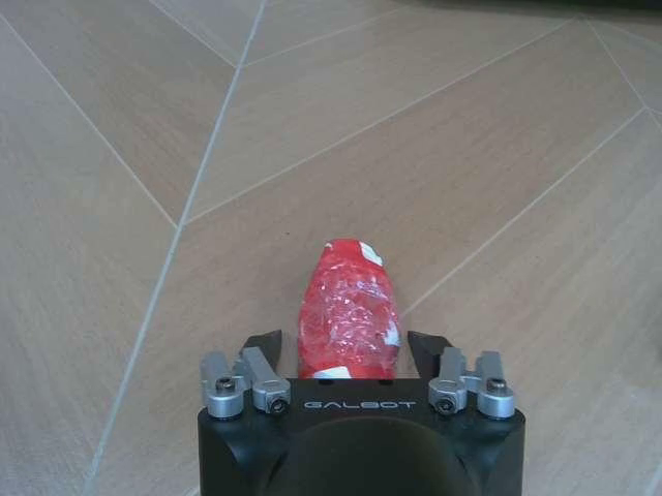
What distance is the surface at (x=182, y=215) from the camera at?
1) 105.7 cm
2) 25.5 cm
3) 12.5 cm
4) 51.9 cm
2
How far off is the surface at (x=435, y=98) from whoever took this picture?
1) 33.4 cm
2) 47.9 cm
1
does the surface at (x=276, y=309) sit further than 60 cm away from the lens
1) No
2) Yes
1
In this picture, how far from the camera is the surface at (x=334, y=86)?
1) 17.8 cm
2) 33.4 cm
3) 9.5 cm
2
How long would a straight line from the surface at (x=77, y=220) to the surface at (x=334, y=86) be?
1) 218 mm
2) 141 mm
1
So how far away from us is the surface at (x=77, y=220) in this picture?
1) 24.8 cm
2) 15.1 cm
1
